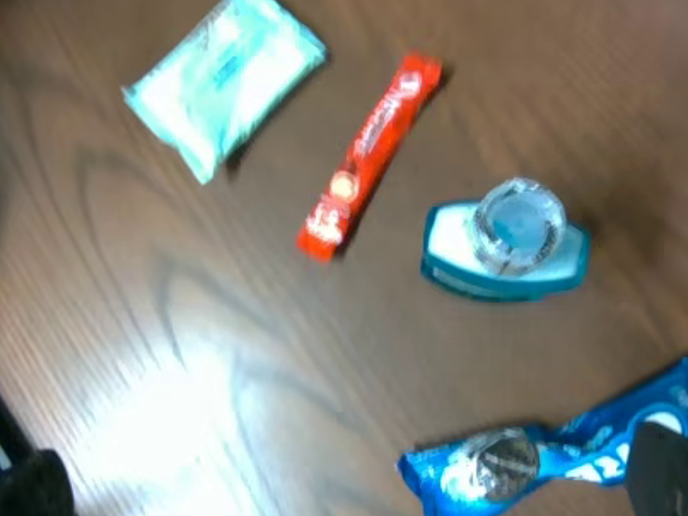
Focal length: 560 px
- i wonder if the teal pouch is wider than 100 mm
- No.
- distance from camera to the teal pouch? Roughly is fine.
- 379 mm.
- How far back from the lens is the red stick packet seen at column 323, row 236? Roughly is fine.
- 372 mm.
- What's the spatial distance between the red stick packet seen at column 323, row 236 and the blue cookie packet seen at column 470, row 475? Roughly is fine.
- 174 mm.
